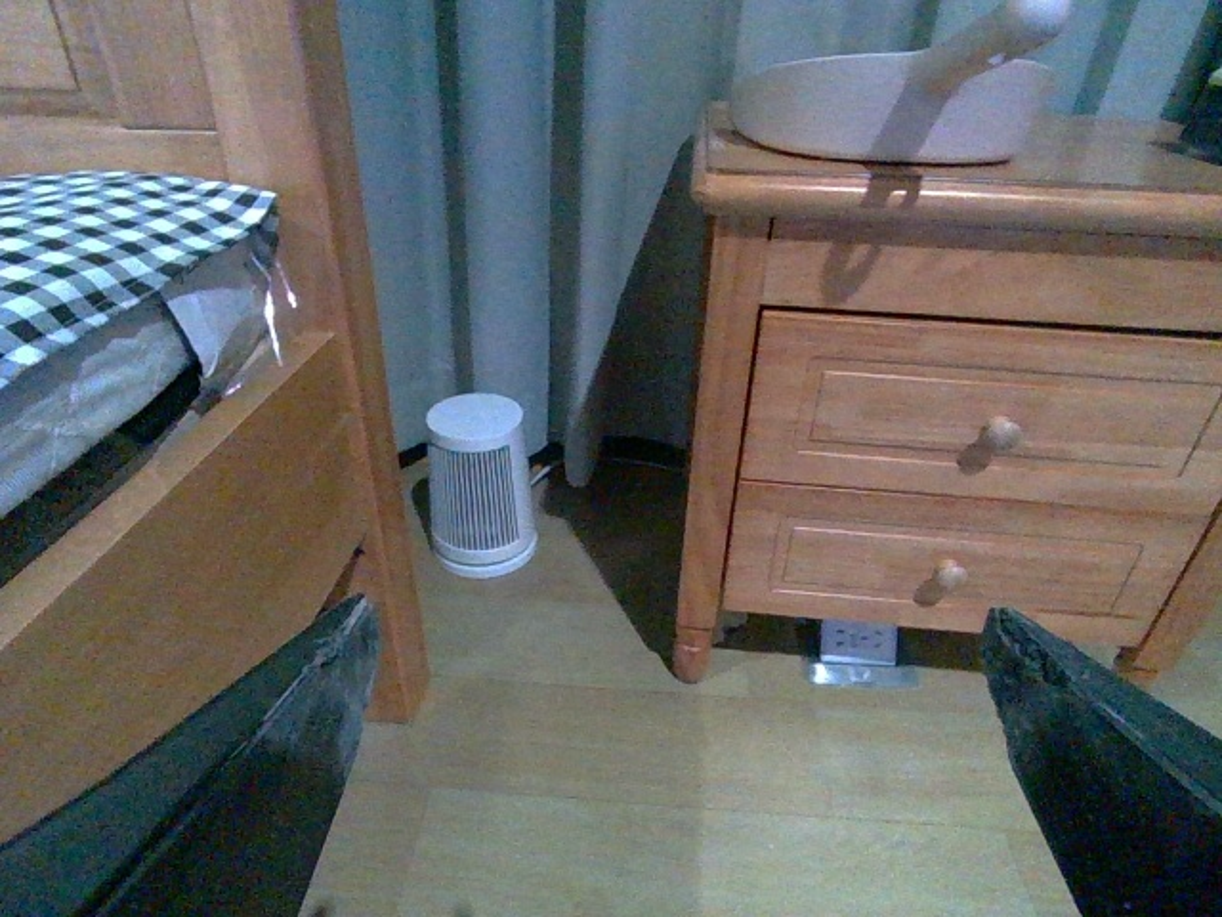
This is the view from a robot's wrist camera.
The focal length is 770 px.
Suppose a person claims the dustpan near (888, 106) is closer to the lens than the small white heater near (480, 484). Is that person wrong or right?
[a] right
[b] wrong

[a]

If the small white heater near (480, 484) were packed so it is in the same image column as the wall socket near (858, 640), would that mean pushing it right?
[a] yes
[b] no

[a]

Pulling the dustpan near (888, 106) to centre it in the picture: is the leading edge its left or right side?
[a] left
[b] right

[a]

If the arm must grab whichever item is horizontally nearer the left edge of the image, which does it take, the dustpan near (888, 106) or the small white heater near (480, 484)?
[a] the small white heater
[b] the dustpan

[a]

Is the wall socket near (858, 640) more or less of a hazard to an arm working on the left side of the view than to one on the right?
[a] less
[b] more

[a]

